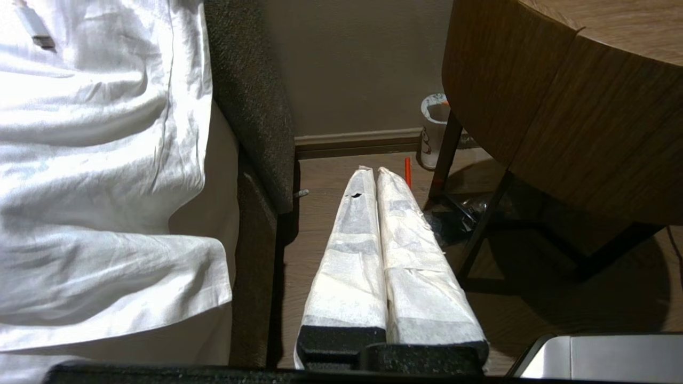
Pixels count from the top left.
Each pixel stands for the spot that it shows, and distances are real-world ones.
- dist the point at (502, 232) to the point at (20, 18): 850 millimeters
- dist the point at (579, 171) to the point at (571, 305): 518 millimeters
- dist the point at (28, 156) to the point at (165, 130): 105 millimeters
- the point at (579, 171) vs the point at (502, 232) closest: the point at (579, 171)
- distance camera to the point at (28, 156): 200 millimeters
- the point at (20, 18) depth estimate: 235 millimeters
